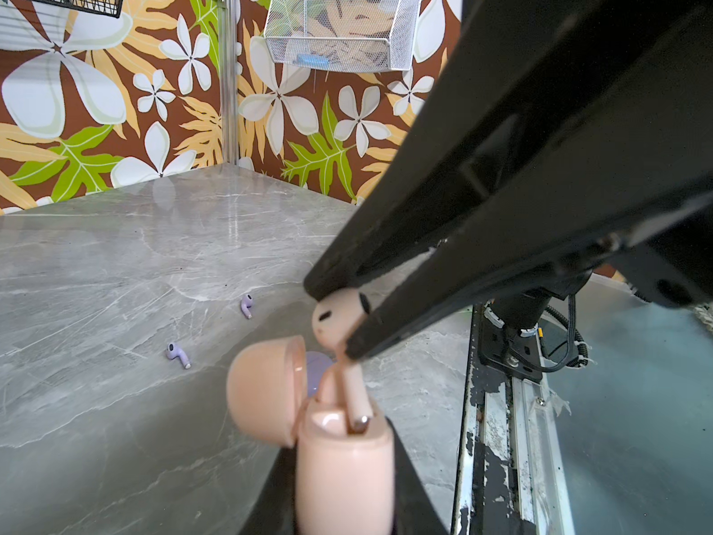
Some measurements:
Between the tabletop at pixel [97, 325] and the pink charging case at pixel [345, 470], the one lying at greater depth is the tabletop.
Depth-wise, of the surface at [512, 467] and the surface at [594, 368], the nearer is the surface at [512, 467].
The surface at [484, 84] has a depth from the camera of 58 mm.
